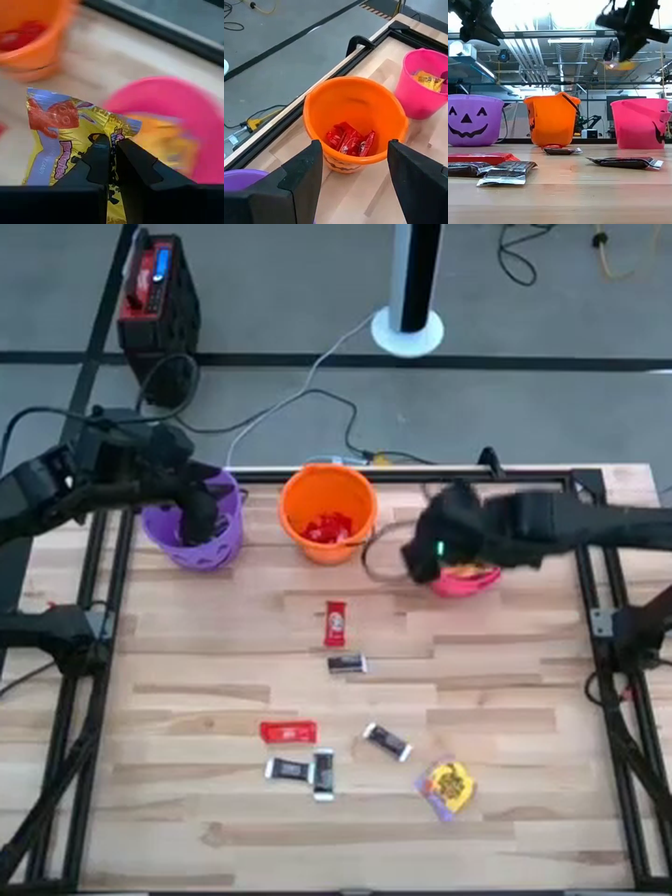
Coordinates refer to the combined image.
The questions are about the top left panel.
Find the distance between pixel (167, 56) and the camera.
A. 363 mm B. 759 mm
A. 363 mm
What distance is the pink bucket located at (191, 124) from the camera at?
A. 445 mm B. 263 mm
B. 263 mm
Checking: how far is pixel (91, 124) from my camera right now?
A. 16 mm B. 59 mm C. 111 mm D. 31 mm
C. 111 mm
Is pixel (16, 114) in front of pixel (61, 19), as seen from the camera?
A. Yes B. No
B. No
Which has more distance from the camera: pixel (102, 154) or pixel (2, 84)?
A. pixel (2, 84) B. pixel (102, 154)
A. pixel (2, 84)
Quick one: depth of pixel (200, 109)?
A. 96 mm B. 240 mm C. 152 mm
B. 240 mm
Could you work out the distance between the pink bucket located at (191, 124) and pixel (2, 84)?
A. 176 mm B. 104 mm C. 296 mm D. 498 mm
C. 296 mm
